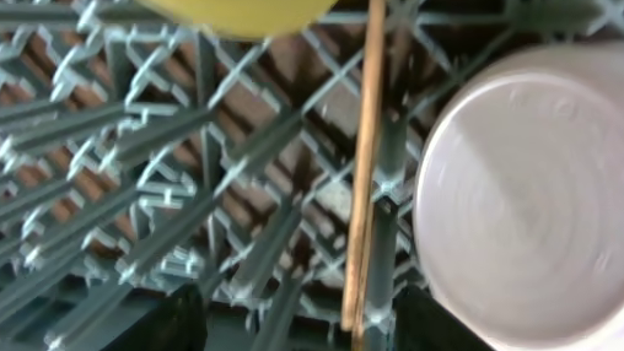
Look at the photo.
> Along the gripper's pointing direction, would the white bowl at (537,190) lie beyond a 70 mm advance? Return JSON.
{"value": false}
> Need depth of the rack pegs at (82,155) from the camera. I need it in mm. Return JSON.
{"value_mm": 245}
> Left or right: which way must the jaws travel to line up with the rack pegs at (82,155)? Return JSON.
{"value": "left"}
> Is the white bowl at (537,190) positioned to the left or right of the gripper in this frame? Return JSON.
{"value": "right"}
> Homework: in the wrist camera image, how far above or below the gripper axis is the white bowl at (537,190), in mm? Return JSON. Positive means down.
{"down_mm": -13}
